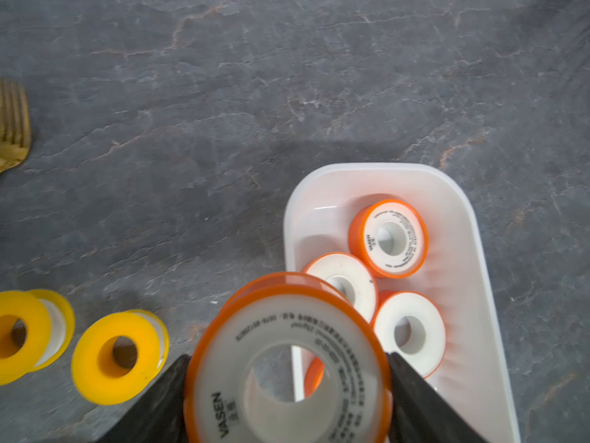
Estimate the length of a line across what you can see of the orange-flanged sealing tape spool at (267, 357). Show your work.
True size ~ 6.3 cm
Edges: (192, 357), (385, 357)
Size in pixels = 385 - 192 = 193 px
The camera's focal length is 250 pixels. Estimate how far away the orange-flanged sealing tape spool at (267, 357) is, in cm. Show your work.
Distance from the camera = focal length * true size / size in pixels = 250 * 6.3 / 193 = 8.2 cm
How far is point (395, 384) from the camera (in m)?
0.07
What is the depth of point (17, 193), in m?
0.21
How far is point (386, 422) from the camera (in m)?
0.07
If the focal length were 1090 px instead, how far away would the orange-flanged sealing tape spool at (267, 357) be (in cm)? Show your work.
Distance from the camera = focal length * true size / size in pixels = 1090 * 6.3 / 193 = 35.6 cm
